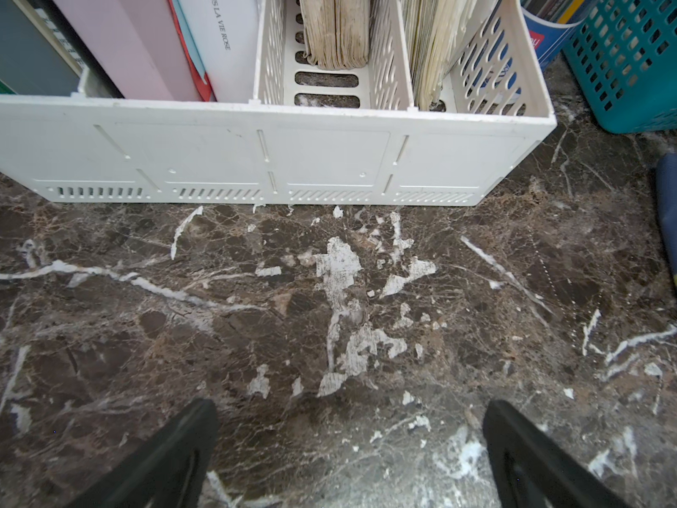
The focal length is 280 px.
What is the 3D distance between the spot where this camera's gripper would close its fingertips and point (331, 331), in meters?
0.104

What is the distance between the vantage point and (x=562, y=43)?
216 mm

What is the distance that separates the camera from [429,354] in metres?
0.198

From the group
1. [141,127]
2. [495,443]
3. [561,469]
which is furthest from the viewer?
[141,127]

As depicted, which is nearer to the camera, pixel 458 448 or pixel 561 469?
pixel 561 469

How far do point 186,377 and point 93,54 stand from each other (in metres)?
0.165

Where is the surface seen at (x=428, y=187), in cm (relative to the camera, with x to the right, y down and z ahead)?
(6.7, -4.6, 20.9)

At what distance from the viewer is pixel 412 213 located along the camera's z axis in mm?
231

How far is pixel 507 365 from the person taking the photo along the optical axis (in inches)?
7.83

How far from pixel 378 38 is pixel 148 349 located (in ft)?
0.868

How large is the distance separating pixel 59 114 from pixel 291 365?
17.4 centimetres

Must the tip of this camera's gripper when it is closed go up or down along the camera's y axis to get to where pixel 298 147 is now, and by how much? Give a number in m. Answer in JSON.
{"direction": "up", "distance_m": 0.108}

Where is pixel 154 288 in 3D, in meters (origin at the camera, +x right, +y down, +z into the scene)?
(-0.126, 0.022, 0.201)

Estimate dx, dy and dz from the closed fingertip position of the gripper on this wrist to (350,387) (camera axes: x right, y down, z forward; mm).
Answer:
(4, 33, 94)

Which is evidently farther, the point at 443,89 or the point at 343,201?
the point at 443,89

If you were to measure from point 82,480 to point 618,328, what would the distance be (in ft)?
1.218

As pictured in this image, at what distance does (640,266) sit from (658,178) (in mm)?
88

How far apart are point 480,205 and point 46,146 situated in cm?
28.9

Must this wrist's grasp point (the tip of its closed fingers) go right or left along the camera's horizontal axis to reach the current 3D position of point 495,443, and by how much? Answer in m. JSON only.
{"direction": "right", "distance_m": 0.047}

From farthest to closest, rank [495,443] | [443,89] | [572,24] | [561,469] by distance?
[443,89] → [572,24] → [495,443] → [561,469]

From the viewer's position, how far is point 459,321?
206 mm

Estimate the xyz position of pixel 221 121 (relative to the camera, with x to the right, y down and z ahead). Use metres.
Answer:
(-0.060, -0.064, 0.149)

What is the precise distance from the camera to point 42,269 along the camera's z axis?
201 millimetres

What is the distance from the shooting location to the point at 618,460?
184 mm

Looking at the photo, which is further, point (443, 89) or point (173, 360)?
point (443, 89)

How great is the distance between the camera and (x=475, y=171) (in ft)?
0.633

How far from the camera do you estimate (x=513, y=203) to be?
9.44 inches
